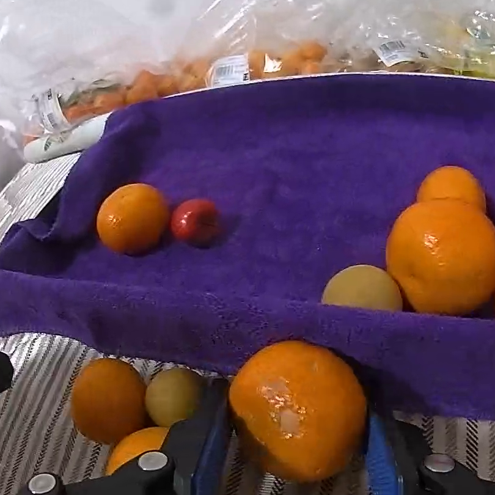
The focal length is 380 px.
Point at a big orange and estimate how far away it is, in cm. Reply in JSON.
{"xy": [444, 255], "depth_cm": 11.3}
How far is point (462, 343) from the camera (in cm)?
9.6
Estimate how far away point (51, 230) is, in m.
0.197
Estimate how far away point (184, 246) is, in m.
0.192
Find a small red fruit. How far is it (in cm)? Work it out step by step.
Location: (195, 222)
Edges: (194, 198), (194, 245)
Span in the image = 245 − 198 = 47 px
Physical span ≈ 2.3 cm
Depth = focal length × physical span / span in the image = 380 × 2.3 / 47 = 18.6 cm
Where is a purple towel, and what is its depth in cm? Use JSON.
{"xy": [319, 154], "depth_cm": 22.6}
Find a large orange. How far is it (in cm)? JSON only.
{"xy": [297, 405], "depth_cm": 9.3}
